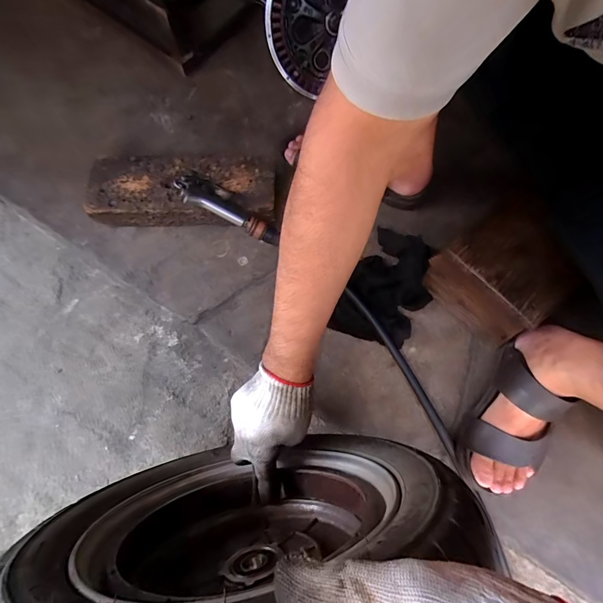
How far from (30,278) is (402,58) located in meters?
0.648

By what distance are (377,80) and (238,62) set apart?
24.80 inches

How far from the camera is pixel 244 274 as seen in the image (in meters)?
0.559

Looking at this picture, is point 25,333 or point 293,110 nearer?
point 25,333

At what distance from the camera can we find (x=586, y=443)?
51.8 cm

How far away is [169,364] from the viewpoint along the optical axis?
53.7 cm

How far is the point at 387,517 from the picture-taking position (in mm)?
240

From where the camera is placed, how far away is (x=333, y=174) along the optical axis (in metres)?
0.254

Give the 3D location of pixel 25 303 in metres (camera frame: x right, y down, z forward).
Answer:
(-0.458, 0.004, 0.569)

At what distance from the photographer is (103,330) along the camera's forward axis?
55.8 centimetres

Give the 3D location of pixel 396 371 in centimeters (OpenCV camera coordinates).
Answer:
(14.6, 10.7, 52.6)

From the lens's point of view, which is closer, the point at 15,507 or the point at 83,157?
the point at 15,507

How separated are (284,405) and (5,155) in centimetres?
68.1

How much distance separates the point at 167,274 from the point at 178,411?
21.6cm

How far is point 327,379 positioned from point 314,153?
353 millimetres

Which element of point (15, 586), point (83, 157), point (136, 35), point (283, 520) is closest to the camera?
point (15, 586)

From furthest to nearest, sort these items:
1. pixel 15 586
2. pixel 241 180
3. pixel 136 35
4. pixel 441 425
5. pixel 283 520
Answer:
pixel 136 35, pixel 241 180, pixel 441 425, pixel 283 520, pixel 15 586

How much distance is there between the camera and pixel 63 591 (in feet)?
0.650

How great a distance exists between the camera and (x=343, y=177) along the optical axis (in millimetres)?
256

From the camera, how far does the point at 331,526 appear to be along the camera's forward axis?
0.369 m

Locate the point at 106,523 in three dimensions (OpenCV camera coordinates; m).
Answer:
(-0.176, 0.202, 0.311)
